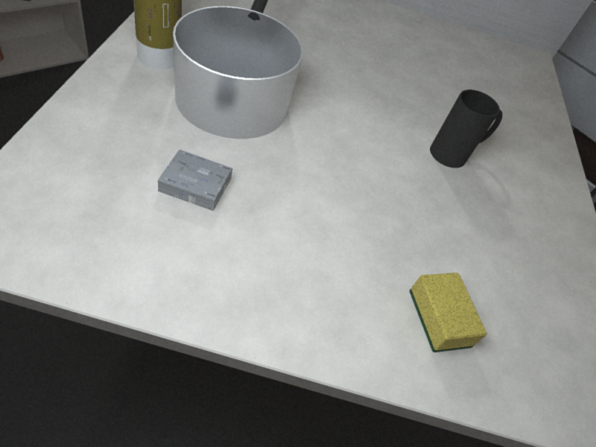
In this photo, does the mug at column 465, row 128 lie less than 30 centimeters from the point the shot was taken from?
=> no
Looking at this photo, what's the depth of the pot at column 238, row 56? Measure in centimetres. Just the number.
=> 85.6
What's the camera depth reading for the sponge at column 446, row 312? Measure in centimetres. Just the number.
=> 58.2
